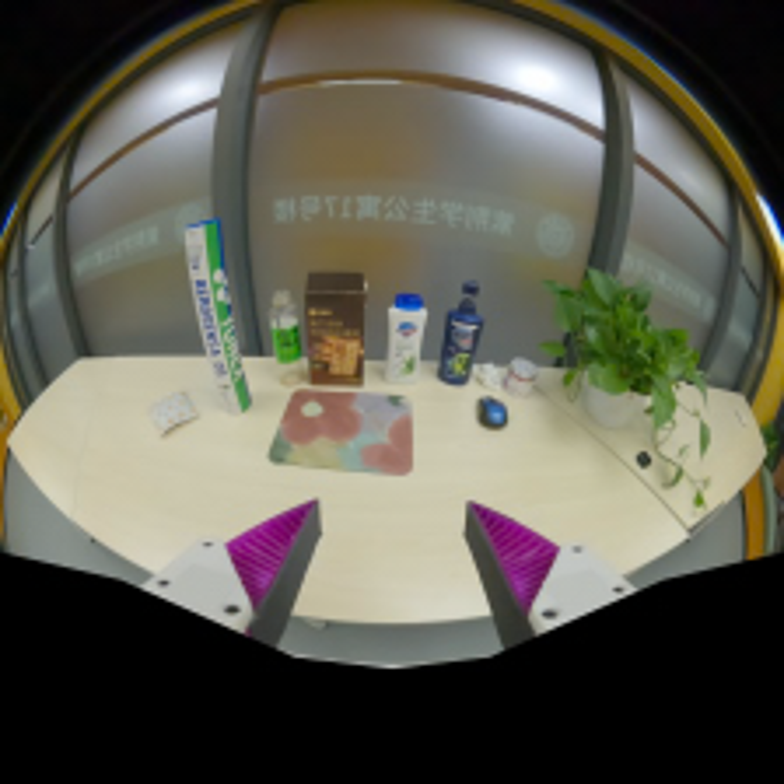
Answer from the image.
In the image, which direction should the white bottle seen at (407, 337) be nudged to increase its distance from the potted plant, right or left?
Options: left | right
left
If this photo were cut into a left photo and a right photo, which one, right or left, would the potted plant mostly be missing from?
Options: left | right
left
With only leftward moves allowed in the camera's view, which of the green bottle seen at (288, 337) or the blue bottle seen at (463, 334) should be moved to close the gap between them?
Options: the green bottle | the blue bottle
the blue bottle
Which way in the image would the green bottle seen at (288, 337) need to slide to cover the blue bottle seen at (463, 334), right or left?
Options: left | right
right
